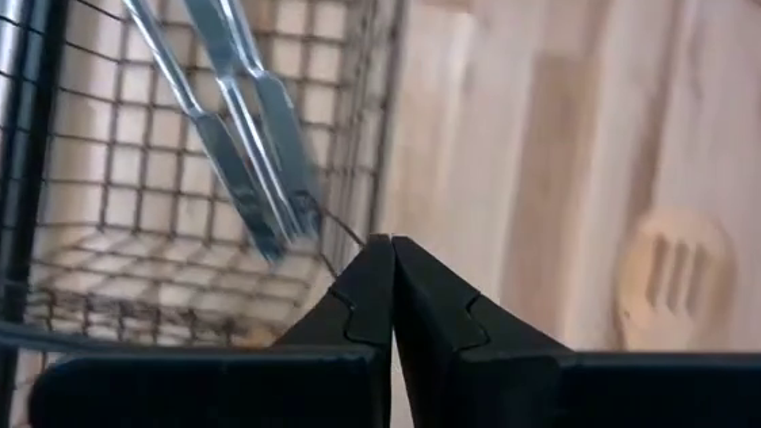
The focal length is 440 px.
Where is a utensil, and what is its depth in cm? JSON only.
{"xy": [220, 148], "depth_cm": 28.8}
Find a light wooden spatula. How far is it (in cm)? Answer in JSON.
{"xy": [677, 267], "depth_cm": 26.9}
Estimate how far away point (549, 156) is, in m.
0.281
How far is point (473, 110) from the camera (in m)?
0.285
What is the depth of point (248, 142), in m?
0.289
